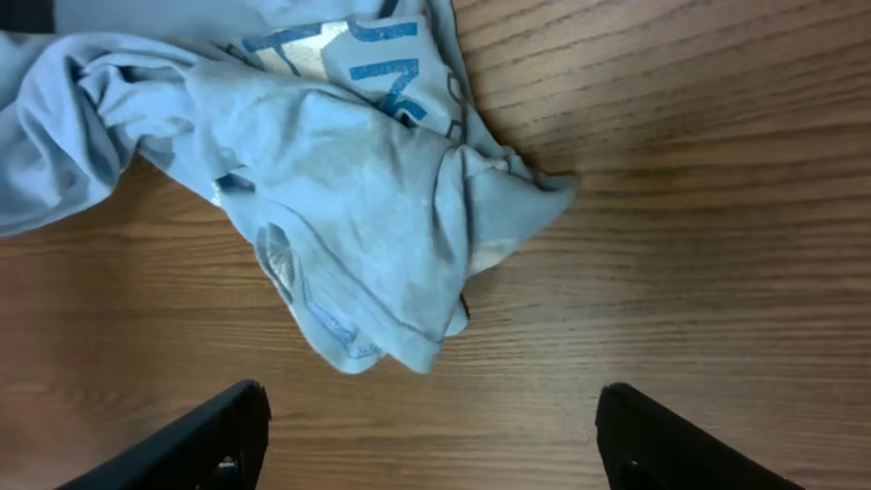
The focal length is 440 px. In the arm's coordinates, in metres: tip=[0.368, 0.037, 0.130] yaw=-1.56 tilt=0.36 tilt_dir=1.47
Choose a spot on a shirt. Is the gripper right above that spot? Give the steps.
Shirt: at (340, 191)
Going straight down, the gripper lands at: (515, 245)
Error right in the image: about -0.071 m
Error up in the image: about 0.019 m
Image right, in the arm's axes = (cos(yaw), sin(yaw)) = (cos(-1.56), sin(-1.56)) = (0.011, -1.000)
Image up, in the arm's axes = (-sin(yaw), cos(yaw)) = (1.000, 0.011)
Move = error right * image right + error up * image up = -0.071 * (0.011, -1.000) + 0.019 * (1.000, 0.011) = (0.018, 0.071) m
Goal = tip + move = (0.368, 0.037) + (0.018, 0.071) = (0.386, 0.108) m
Distance to move = sqrt(0.018^2 + 0.071^2) = 0.073 m
Lined up (within 0.02 m)? 0.073 >= 0.02, so no
